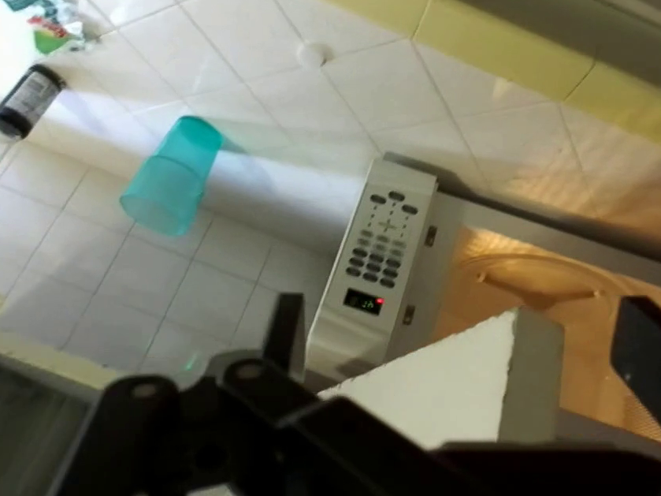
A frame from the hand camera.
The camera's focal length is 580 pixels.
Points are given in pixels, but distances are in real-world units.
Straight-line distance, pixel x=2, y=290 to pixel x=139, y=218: 11 in.
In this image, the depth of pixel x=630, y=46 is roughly 18 in.
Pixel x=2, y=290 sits 34 in from the camera.
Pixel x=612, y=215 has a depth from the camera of 25 in.
